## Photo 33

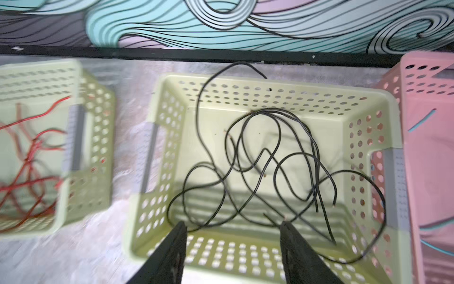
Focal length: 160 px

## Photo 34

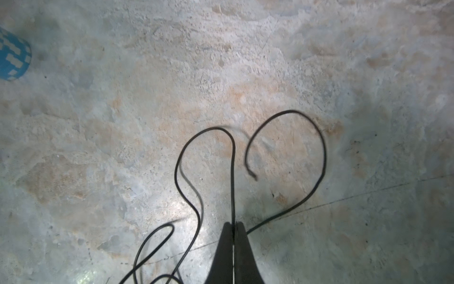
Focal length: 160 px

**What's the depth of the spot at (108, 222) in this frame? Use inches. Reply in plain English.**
Approximately 4.9 in.

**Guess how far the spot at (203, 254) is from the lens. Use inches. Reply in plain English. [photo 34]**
I'd estimate 4.6 in.

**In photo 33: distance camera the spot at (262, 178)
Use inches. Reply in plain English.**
Roughly 9.9 in.

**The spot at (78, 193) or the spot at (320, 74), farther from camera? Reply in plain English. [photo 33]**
The spot at (320, 74) is the farther one.

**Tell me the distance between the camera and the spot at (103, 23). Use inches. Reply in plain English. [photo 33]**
The spot at (103, 23) sits about 11.4 in away.

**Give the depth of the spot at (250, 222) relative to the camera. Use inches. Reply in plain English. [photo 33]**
The camera is 9.5 in from the spot at (250, 222).

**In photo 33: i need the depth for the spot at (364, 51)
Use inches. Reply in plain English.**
Somewhere near 12.2 in.

